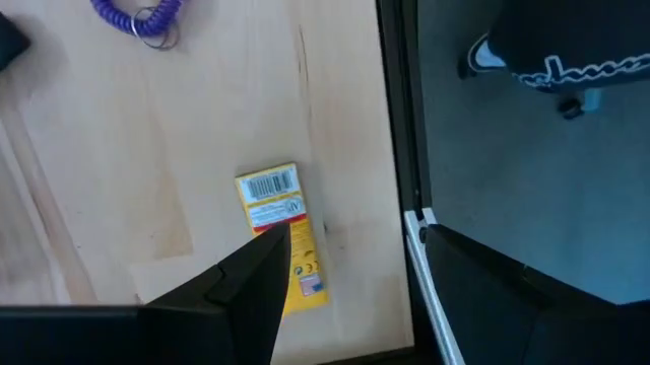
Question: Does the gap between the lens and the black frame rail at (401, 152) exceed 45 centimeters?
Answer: no

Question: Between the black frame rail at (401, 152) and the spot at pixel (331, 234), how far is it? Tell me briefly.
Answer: Straight line: 7.1 centimeters.

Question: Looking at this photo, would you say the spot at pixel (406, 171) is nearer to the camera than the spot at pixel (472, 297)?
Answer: no

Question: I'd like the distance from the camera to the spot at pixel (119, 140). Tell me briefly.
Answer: About 19.8 centimeters from the camera.

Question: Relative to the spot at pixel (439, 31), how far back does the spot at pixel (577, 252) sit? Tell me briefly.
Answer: 22.4 centimeters.

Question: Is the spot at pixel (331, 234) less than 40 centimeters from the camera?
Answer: yes

